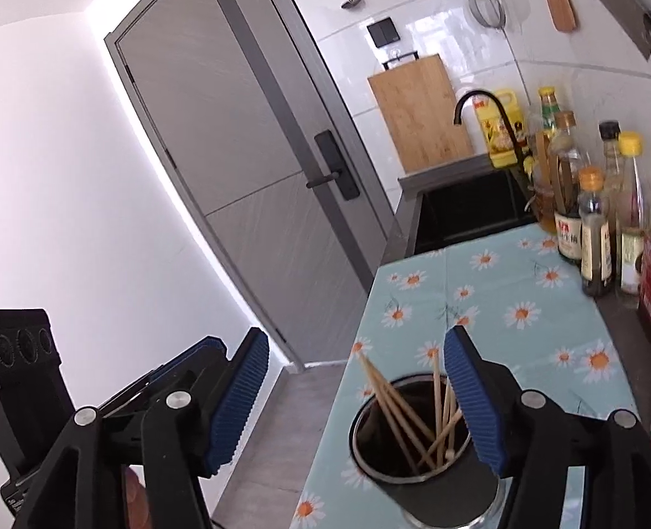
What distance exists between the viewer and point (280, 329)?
73.83 inches

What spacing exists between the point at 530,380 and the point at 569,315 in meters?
0.128

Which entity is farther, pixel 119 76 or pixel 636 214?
pixel 119 76

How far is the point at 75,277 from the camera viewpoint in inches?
41.77

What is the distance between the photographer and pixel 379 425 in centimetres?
27.2

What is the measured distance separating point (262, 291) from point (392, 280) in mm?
1121

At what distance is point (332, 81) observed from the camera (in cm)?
105.5

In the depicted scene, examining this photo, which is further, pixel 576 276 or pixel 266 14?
pixel 266 14

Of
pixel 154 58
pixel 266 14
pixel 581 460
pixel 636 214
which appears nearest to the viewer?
pixel 581 460

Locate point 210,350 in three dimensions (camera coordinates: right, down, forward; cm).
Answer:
(-5.8, 4.3, 16.1)

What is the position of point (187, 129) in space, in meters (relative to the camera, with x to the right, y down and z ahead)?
(-0.621, -0.584, 1.337)

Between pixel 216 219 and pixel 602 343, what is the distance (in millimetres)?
1552

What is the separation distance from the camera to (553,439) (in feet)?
0.193

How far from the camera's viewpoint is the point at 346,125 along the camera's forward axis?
113.5cm

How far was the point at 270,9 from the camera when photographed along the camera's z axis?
0.952 meters

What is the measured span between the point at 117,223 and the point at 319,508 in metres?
1.364

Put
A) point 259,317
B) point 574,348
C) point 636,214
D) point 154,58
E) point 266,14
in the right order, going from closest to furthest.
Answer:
point 636,214 < point 574,348 < point 266,14 < point 154,58 < point 259,317

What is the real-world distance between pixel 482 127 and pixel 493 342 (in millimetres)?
769

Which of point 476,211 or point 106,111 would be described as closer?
point 476,211

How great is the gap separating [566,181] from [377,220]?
92.1cm

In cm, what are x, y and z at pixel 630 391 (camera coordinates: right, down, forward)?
(34.8, 15.7, 25.4)

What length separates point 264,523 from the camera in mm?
1176

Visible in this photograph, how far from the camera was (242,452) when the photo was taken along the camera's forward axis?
1611mm
